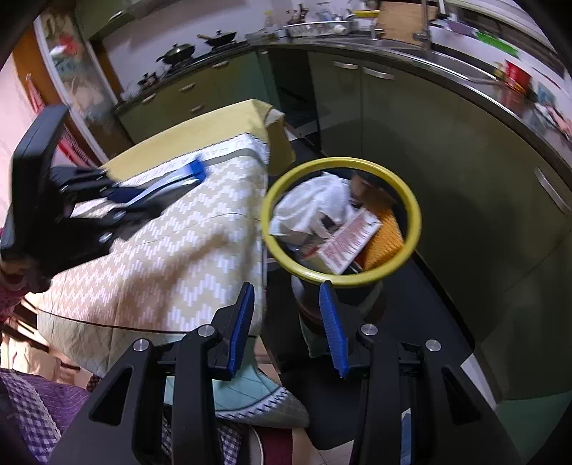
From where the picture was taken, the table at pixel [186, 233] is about 27.7 centimeters away.
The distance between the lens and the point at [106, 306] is 23.4 centimeters.
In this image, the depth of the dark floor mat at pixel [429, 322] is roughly 74.8 centimeters.
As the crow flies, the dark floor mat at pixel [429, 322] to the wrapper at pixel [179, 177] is 101.7 centimeters.
